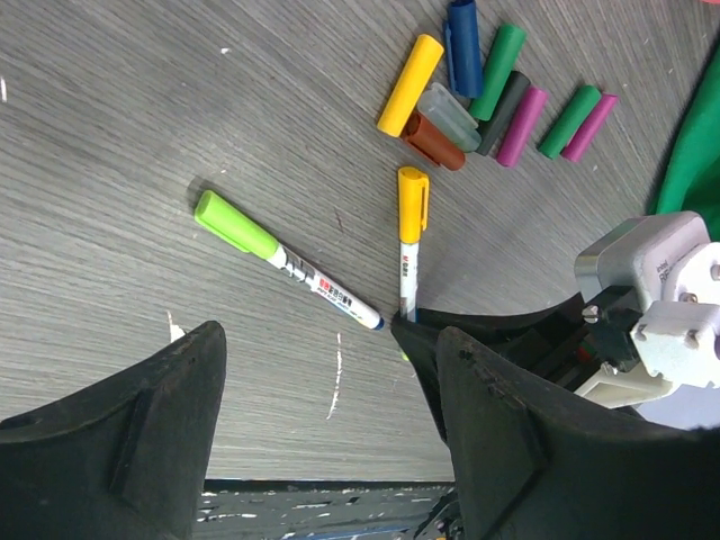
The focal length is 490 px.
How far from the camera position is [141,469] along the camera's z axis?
0.082 meters

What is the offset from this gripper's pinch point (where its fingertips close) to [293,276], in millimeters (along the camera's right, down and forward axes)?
(-23, -16, 81)

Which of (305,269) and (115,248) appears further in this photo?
(305,269)

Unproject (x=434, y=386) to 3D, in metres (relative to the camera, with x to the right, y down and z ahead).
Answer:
(0.043, 0.068, 0.284)

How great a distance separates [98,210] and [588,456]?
175 millimetres

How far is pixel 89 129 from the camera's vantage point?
0.158 m

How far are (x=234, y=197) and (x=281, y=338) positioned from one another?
93mm

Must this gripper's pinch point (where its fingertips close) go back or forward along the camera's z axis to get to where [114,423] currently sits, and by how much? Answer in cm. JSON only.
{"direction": "back", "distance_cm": 7.6}

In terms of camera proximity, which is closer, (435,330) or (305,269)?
(305,269)

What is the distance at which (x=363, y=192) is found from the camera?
23.7 cm

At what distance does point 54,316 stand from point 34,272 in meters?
0.023

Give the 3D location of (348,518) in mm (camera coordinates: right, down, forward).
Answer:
(-11, 228, 442)

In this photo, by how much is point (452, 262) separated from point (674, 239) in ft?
0.503

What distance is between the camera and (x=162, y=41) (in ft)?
0.511

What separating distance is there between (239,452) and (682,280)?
0.257m

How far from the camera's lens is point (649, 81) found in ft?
1.006

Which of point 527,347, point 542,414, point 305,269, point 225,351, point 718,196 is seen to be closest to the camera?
point 542,414

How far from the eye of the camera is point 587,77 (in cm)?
27.4

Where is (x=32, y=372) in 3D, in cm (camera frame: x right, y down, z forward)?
(-13.9, 4.3, 19.7)

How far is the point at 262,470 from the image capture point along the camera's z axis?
1.078 ft

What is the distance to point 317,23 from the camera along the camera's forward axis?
17.9cm

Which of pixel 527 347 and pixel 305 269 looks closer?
pixel 527 347

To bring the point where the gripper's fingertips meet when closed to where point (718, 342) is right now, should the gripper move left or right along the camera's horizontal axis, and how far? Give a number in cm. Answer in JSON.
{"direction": "right", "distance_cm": 10.0}

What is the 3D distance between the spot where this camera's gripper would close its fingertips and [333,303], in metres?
0.120

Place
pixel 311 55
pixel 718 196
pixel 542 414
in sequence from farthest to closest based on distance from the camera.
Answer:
pixel 718 196
pixel 311 55
pixel 542 414

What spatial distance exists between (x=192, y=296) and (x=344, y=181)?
0.287ft

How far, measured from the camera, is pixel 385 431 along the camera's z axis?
0.385 m
